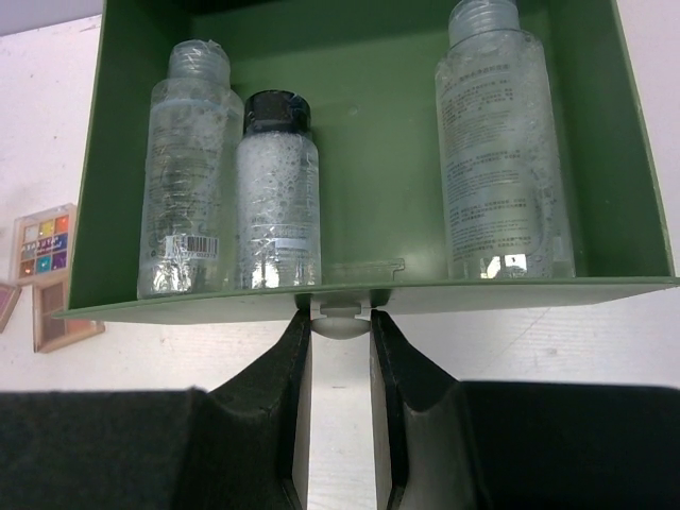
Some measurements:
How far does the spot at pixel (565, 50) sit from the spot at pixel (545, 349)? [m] 0.188
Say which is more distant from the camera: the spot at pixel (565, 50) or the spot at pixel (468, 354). spot at pixel (468, 354)
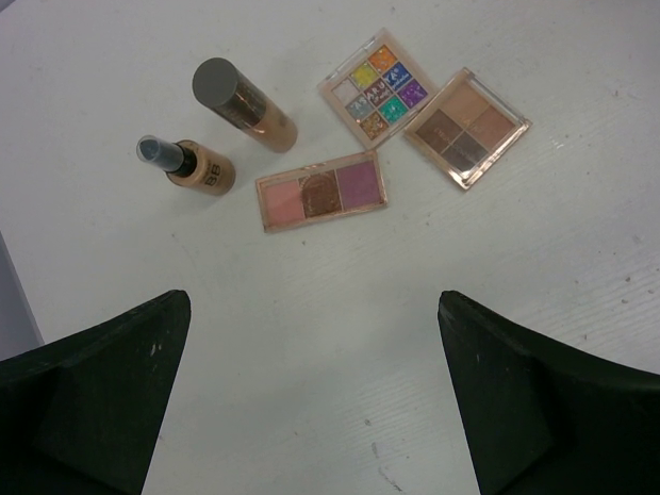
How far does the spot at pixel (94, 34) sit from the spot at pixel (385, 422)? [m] 0.450
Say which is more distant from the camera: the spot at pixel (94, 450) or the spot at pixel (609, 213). spot at pixel (609, 213)
